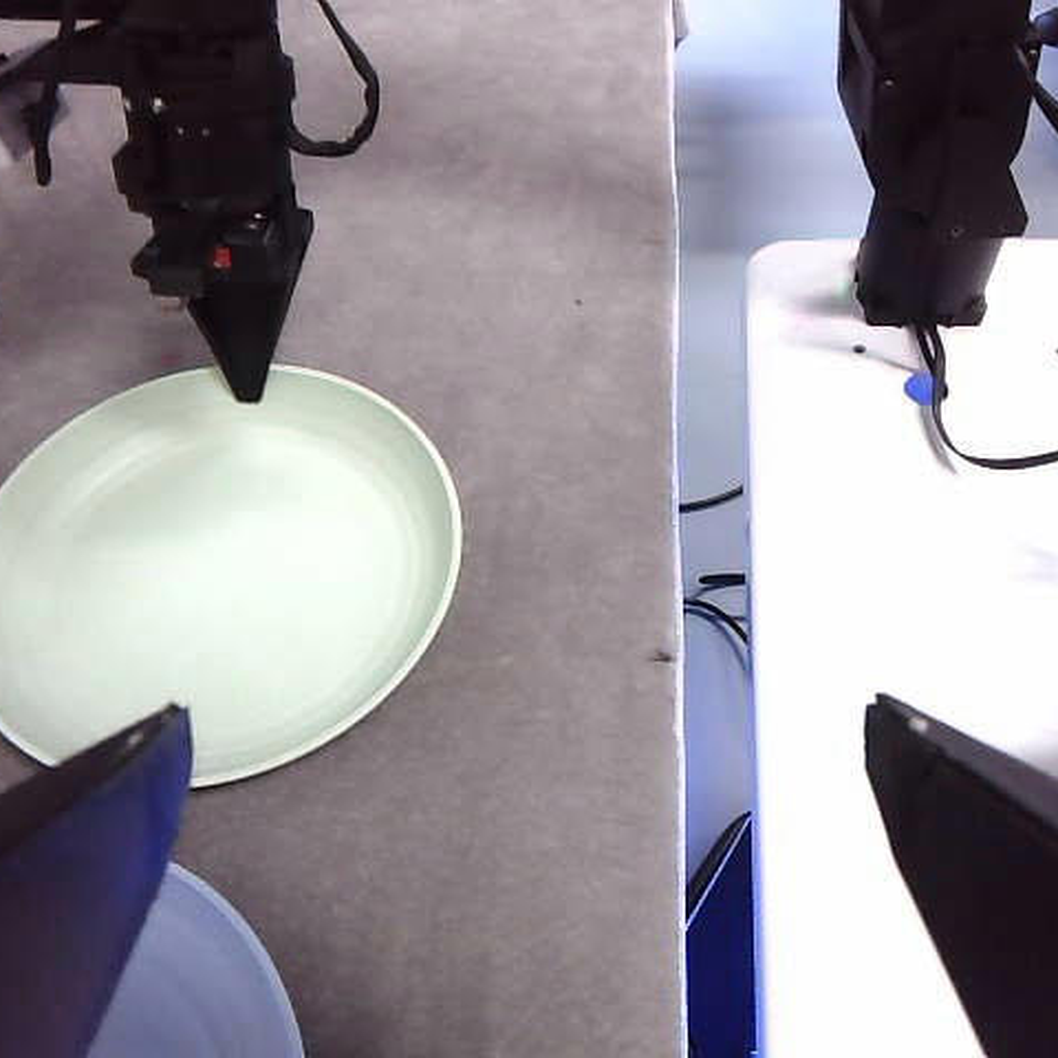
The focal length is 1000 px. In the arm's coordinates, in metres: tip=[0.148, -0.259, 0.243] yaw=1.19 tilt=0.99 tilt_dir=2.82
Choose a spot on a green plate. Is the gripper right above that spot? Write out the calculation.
Green plate: pixel (208, 574)
Where the gripper would land: (605, 1044)
Error right in the picture ≈ -0.159 m
Error up in the picture ≈ 0.181 m
Picture right, in the arm's axes = (cos(yaw), sin(yaw)) = (cos(1.19), sin(1.19)) = (0.372, 0.928)
Picture up, in the arm's axes = (-sin(yaw), cos(yaw)) = (-0.928, 0.372)
Move = error right * picture right + error up * picture up = -0.159 * (0.372, 0.928) + 0.181 * (-0.928, 0.372) = (-0.227, -0.080) m
New position = tip + move = (0.148, -0.259) + (-0.227, -0.080) = (-0.079, -0.339) m
Length of the move = sqrt((-0.227)^2 + (-0.080)^2) = 0.241 m
Lined up (within 0.02 m)? 0.241 >= 0.02, so no
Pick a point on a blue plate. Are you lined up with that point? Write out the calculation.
Blue plate: pixel (208, 995)
Where the gripper would land: (605, 1044)
Error right in the picture ≈ -0.126 m
Error up in the picture ≈ 0.015 m
Picture right, in the arm's axes = (cos(yaw), sin(yaw)) = (cos(1.19), sin(1.19)) = (0.372, 0.928)
Picture up, in the arm's axes = (-sin(yaw), cos(yaw)) = (-0.928, 0.372)
Move = error right * picture right + error up * picture up = -0.126 * (0.372, 0.928) + 0.015 * (-0.928, 0.372) = (-0.061, -0.111) m
New position = tip + move = (0.148, -0.259) + (-0.061, -0.111) = (0.087, -0.370) m
Length of the move = sqrt((-0.061)^2 + (-0.111)^2) = 0.127 m
Lined up (within 0.02 m)? 0.127 >= 0.02, so no
